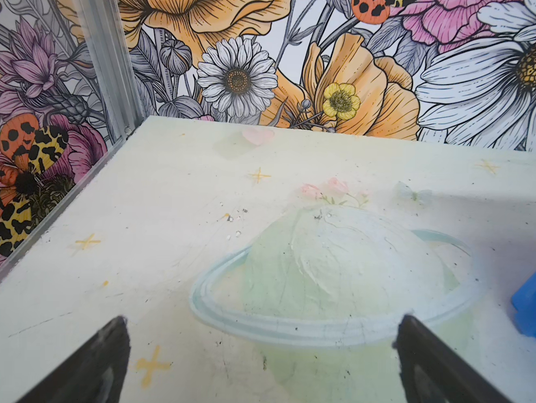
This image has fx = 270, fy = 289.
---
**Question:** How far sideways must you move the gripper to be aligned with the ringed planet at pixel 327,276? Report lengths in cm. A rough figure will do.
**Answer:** 6 cm right

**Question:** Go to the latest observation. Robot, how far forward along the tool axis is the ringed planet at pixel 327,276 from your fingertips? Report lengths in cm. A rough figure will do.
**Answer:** approximately 12 cm

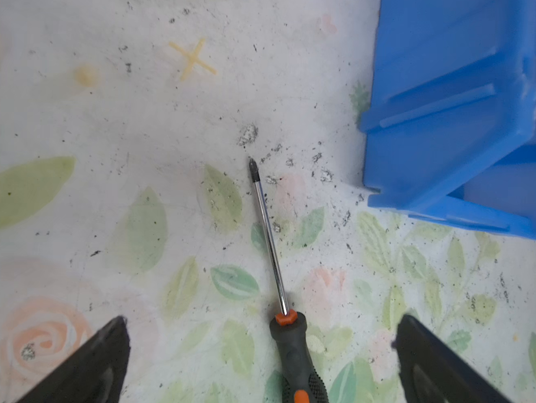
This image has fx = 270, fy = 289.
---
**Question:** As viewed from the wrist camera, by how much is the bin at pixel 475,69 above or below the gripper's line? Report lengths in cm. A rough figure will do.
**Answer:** 7 cm up

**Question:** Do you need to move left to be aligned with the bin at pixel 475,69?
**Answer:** no

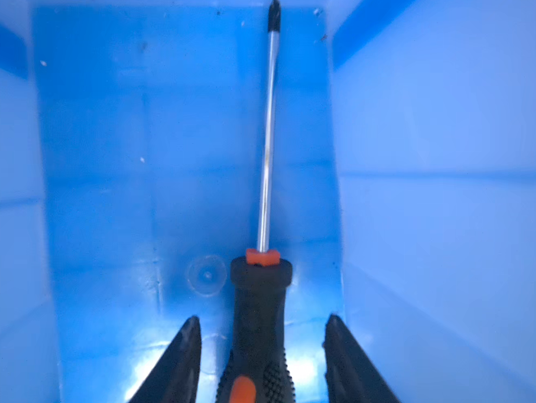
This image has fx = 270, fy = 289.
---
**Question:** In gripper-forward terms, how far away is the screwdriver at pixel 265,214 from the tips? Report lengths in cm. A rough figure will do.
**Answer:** approximately 4 cm

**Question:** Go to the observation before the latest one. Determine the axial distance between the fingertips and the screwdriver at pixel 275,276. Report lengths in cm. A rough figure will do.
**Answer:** approximately 8 cm

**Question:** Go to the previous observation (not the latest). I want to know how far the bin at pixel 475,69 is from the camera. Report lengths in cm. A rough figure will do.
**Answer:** approximately 14 cm

